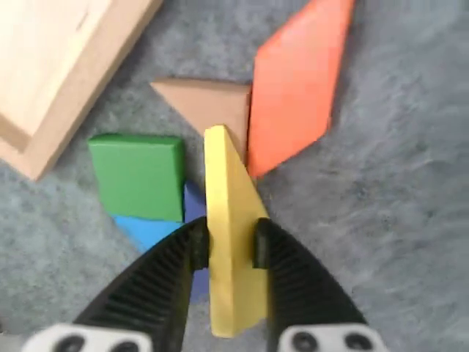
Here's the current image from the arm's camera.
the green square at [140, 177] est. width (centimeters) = 3.8
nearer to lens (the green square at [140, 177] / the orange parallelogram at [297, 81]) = orange parallelogram
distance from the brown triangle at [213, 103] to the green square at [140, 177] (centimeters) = 4.6
